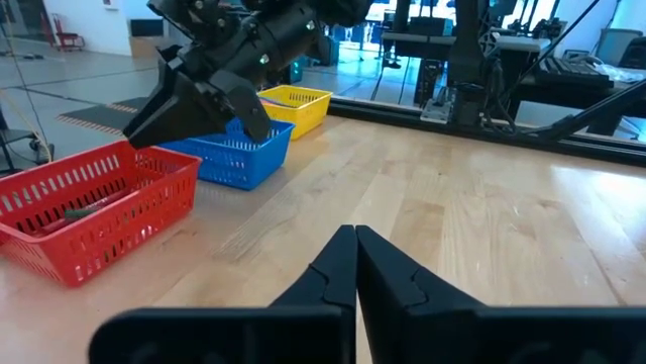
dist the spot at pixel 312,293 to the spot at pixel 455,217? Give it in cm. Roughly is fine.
33 cm
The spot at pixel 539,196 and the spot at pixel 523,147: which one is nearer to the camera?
the spot at pixel 539,196
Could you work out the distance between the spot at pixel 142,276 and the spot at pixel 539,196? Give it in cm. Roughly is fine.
45 cm
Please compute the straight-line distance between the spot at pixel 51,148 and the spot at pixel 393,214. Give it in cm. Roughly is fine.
301 cm
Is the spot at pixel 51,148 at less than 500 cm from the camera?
yes
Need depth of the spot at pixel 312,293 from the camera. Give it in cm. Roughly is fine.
6 cm
